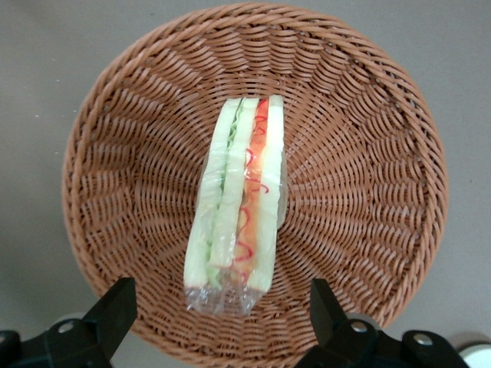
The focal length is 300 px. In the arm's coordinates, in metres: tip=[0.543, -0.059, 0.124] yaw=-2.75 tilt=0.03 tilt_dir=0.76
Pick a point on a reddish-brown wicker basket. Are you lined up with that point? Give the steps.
Reddish-brown wicker basket: pixel (398, 124)
Where the gripper would land: (225, 283)
Offset right in the picture ≈ 0.122 m
Offset up in the picture ≈ 0.088 m
Picture right, in the arm's axes = (cos(yaw), sin(yaw)) = (cos(-2.75), sin(-2.75)) = (-0.924, -0.382)
Picture up, in the arm's axes = (-sin(yaw), cos(yaw)) = (0.382, -0.924)
Move = offset right · picture right + offset up · picture up = 0.122 · (-0.924, -0.382) + 0.088 · (0.382, -0.924) = (-0.079, -0.128) m
Target = tip + move = (0.543, -0.059) + (-0.079, -0.128) = (0.464, -0.187) m
Distance to move = √((-0.079)² + (-0.128)²) = 0.150 m
Lined up (within 0.02 m)? 0.150 ≥ 0.02, so no
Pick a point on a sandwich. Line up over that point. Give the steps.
Sandwich: pixel (238, 199)
Where the gripper would land: (225, 283)
Offset right in the picture ≈ 0.006 m
Offset up in the picture ≈ 0.042 m
Picture right, in the arm's axes = (cos(yaw), sin(yaw)) = (cos(-2.75), sin(-2.75)) = (-0.924, -0.382)
Picture up, in the arm's axes = (-sin(yaw), cos(yaw)) = (0.382, -0.924)
Move = offset right · picture right + offset up · picture up = 0.006 · (-0.924, -0.382) + 0.042 · (0.382, -0.924) = (0.011, -0.041) m
Target = tip + move = (0.543, -0.059) + (0.011, -0.041) = (0.554, -0.100) m
Distance to move = √(0.011² + (-0.041)²) = 0.042 m
Lined up before the move (within 0.02 m)? 0.042 ≥ 0.02, so no
